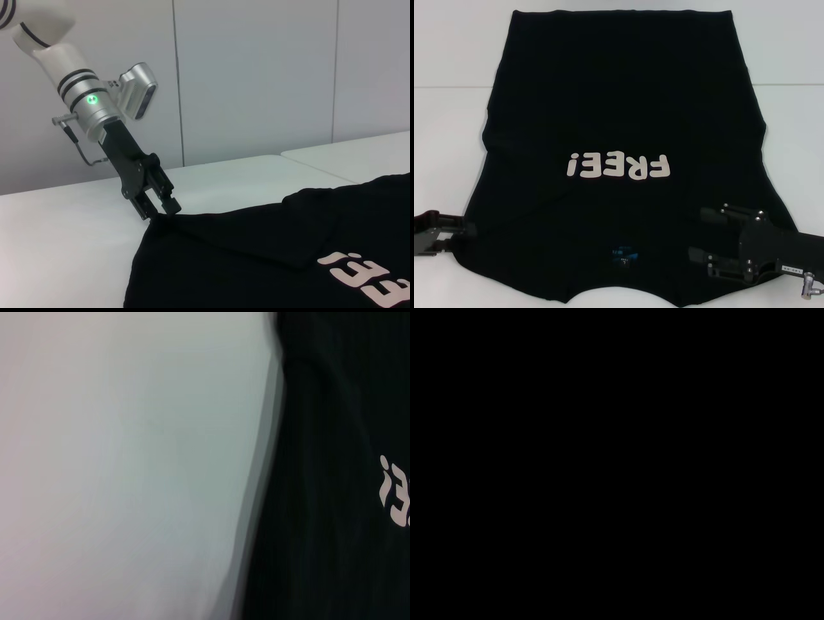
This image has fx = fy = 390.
Straight-line distance, the spot at pixel (223, 251) to the shirt at (269, 269): 6.2cm.
The additional distance from the camera to the spot at pixel (220, 219), beyond the spot at pixel (223, 251), is 8.3cm.
Straight-line distance, the spot at pixel (137, 69) to the spot at pixel (371, 173): 46.0cm.
The camera is separated from the shirt at (269, 269) by 39.9cm.
